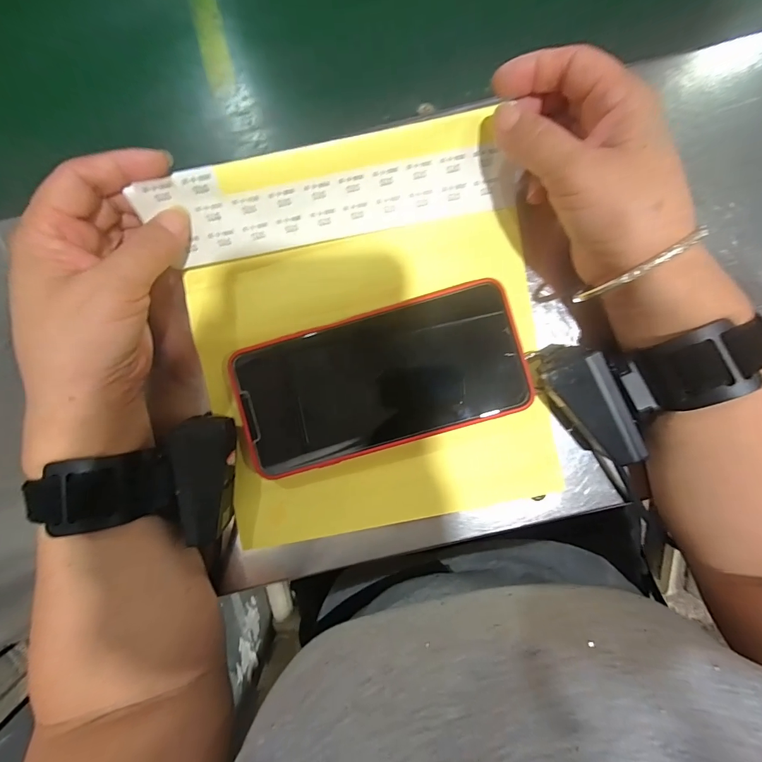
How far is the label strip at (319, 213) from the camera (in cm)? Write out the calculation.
Edge pixels: (141, 221), (492, 152)
True size ≈ 20.1 cm
Apparent size = √((492 - 141)² + (221 - 152)²) = 358 px
Focal length ≈ 380 px
Distance from the camera = focal length × true size / apparent size = 380 × 20.1 / 358 = 21.3 cm
